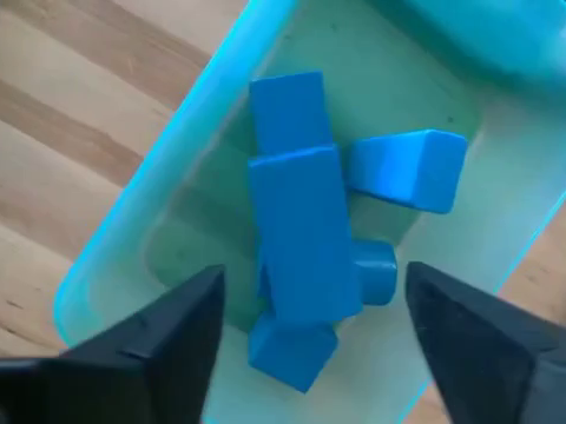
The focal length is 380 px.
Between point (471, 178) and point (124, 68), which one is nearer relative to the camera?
point (124, 68)

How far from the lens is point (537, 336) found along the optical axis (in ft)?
0.210

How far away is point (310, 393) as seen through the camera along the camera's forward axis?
0.211 metres

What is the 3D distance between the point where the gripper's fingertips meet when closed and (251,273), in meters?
0.094

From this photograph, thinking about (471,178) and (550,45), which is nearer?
(550,45)

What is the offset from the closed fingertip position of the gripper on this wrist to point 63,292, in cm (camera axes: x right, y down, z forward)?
(-8.1, 0.7, 1.3)

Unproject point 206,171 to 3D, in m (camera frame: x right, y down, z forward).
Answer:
(-0.037, -0.020, 0.188)

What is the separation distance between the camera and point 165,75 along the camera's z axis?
181mm

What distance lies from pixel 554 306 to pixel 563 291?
0.40 inches

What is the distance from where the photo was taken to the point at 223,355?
0.662 ft

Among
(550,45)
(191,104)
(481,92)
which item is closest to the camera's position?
(191,104)

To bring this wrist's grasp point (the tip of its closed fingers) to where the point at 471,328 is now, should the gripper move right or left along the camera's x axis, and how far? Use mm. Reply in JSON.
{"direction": "right", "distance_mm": 27}

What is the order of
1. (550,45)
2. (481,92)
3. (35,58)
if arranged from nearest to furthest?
(550,45) < (35,58) < (481,92)

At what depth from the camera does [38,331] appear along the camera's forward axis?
18.9 centimetres

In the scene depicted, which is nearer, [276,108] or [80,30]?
[276,108]

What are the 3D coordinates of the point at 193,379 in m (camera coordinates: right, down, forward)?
(-0.019, 0.035, 0.080)

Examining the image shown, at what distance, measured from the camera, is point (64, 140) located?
17.9 centimetres

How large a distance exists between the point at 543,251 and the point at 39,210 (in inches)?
10.57

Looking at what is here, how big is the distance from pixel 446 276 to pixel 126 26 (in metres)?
0.173

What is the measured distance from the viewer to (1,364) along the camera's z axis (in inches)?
1.38

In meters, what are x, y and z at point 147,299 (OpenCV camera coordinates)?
(-0.068, 0.044, 0.192)

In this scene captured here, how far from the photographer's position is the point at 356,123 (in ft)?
0.635

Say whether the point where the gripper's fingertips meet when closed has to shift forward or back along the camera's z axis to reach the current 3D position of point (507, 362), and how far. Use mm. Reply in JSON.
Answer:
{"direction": "back", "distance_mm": 44}

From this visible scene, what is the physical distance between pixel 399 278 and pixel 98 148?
6.60 inches

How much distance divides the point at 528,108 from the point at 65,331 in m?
0.213

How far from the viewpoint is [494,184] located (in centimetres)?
17.9
